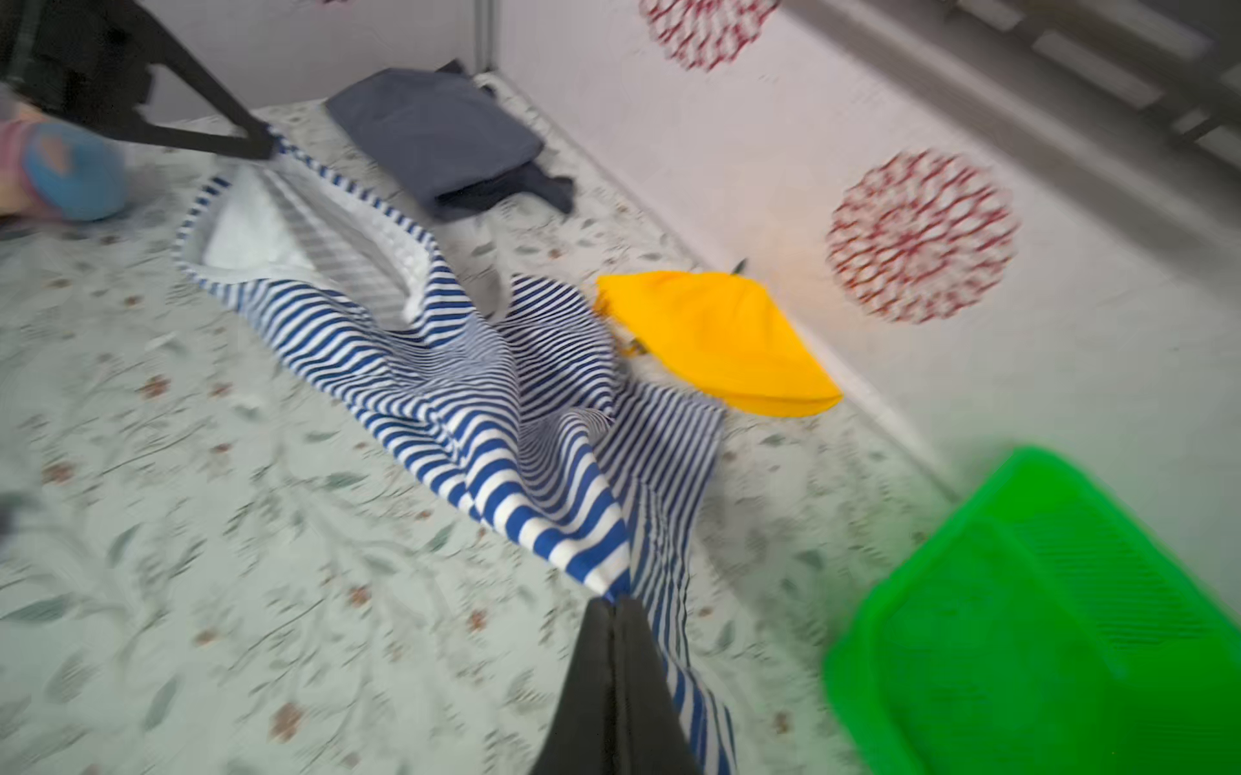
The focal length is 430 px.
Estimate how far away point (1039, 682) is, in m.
0.41
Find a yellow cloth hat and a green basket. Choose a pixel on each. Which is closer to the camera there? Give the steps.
Yellow cloth hat: pixel (708, 321), depth: about 54.3 cm
Green basket: pixel (1036, 650), depth: about 42.9 cm
Comparison: 42.9 < 54.3
Closer: green basket
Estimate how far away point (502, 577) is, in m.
0.35
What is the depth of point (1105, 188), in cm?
35.1
